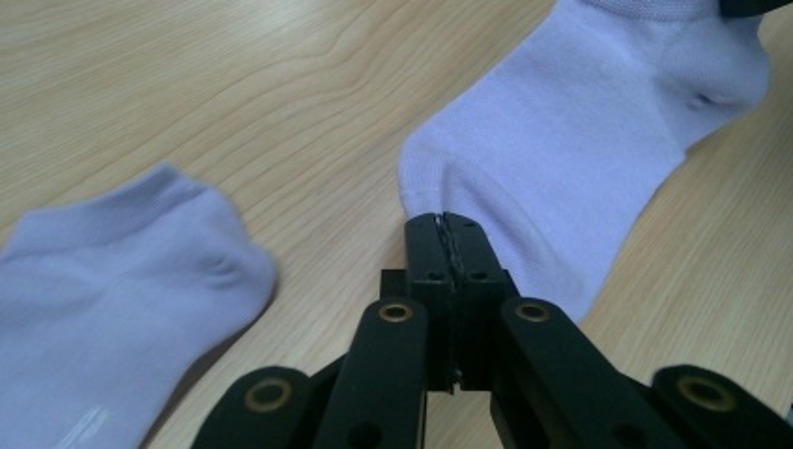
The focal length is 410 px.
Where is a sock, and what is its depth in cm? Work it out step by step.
Location: (547, 154)
Opposite edges: (510, 56), (662, 180)
Size in pixels = √((662 − 510)² + (180 − 56)²) = 196 px
True size ≈ 8.8 cm
Depth = focal length × true size ÷ size in pixels = 410 × 8.8 ÷ 196 = 18.4 cm
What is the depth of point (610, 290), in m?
0.167
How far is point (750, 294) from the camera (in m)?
0.172
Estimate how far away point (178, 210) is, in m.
0.157
